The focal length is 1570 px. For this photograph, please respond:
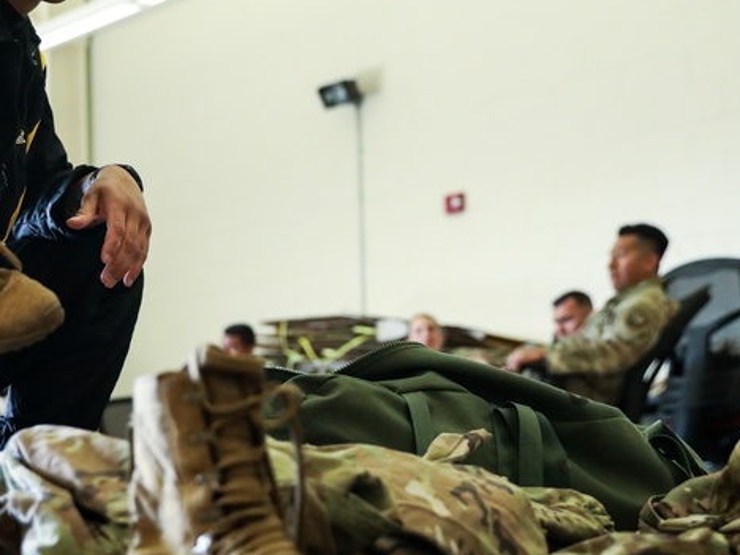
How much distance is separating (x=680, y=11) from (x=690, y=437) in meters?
2.42

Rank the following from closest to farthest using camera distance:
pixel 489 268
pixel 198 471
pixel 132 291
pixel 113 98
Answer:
pixel 198 471
pixel 132 291
pixel 489 268
pixel 113 98

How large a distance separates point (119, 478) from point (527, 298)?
6163 millimetres

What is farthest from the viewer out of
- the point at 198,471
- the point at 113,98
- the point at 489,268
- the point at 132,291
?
the point at 113,98

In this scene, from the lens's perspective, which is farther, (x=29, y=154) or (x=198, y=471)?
(x=29, y=154)

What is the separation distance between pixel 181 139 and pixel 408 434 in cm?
791

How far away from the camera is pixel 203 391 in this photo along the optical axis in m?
1.45

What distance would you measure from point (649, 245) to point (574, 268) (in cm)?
128

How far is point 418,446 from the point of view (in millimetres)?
2070

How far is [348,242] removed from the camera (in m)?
8.65

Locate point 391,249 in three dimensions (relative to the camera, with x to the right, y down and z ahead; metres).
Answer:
(0.11, -0.15, 8.41)

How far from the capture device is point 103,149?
10433 mm

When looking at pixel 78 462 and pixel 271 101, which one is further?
pixel 271 101

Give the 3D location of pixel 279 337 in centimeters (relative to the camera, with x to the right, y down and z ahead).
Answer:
(-41, 27, 715)

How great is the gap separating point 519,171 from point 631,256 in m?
1.66

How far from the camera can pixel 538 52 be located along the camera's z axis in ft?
25.4

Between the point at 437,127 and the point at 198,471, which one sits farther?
the point at 437,127

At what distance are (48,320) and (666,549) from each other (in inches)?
32.1

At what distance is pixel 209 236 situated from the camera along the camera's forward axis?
31.5 feet

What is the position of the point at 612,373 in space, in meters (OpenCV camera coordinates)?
(0.88, 0.35, 5.73)

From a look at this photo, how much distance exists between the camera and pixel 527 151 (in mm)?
7776

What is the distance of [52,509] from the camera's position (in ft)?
5.15

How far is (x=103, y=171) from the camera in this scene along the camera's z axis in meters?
2.45
